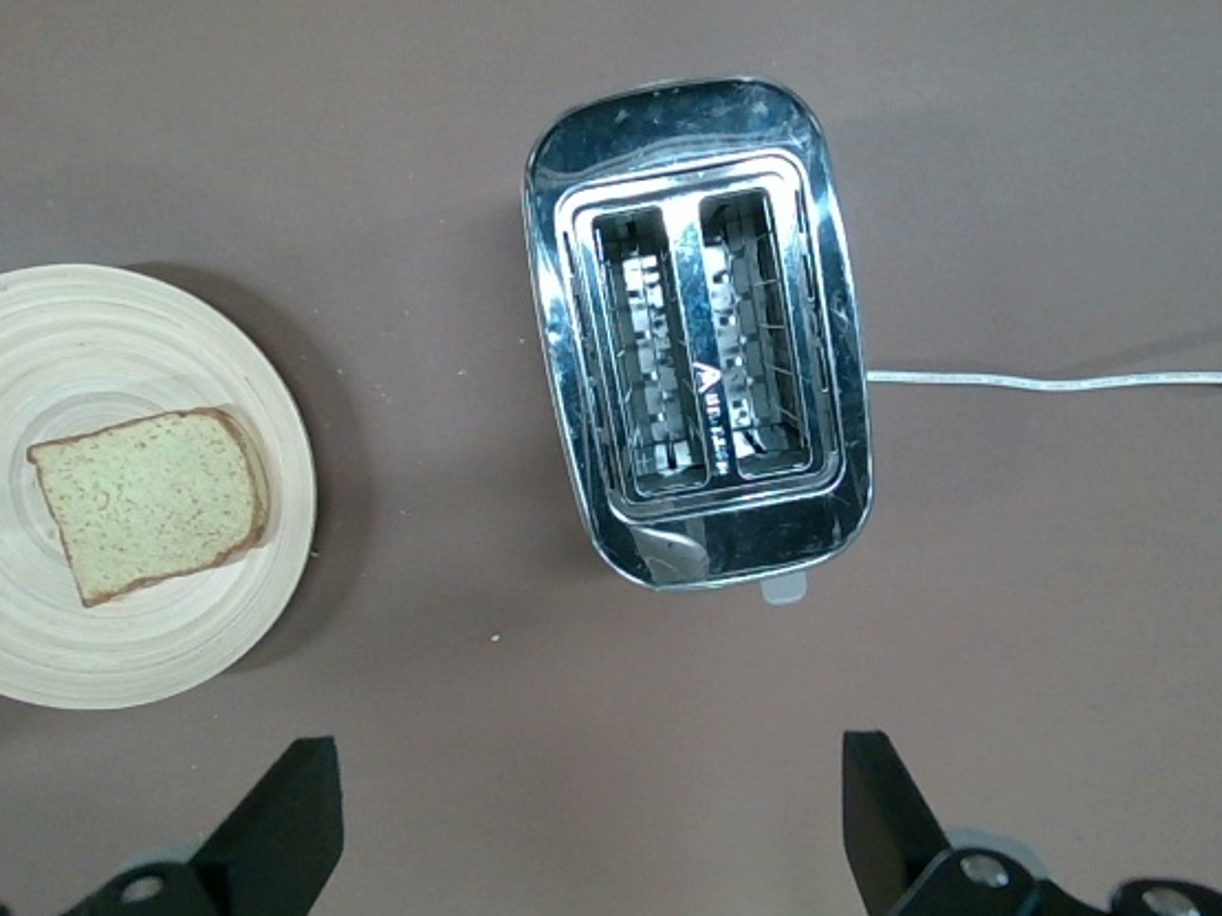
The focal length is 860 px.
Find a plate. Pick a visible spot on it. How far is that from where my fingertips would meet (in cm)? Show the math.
Where the fingertips would meet: at (592, 749), depth ≈ 16.4 cm
Plate: at (53, 353), depth ≈ 57.7 cm
Ahead = object depth − fingertip depth = 57.7 − 16.4 = 41.3 cm
Right of the fingertips ≈ -39.6 cm
Down from the fingertips ≈ -11.9 cm
Total distance = √(ahead² + right² + down²) = √(41.3² + (-39.6)² + (-11.9)²) = 58.4 cm
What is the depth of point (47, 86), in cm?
57.7
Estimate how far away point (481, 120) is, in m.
0.577
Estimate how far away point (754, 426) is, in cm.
51.0
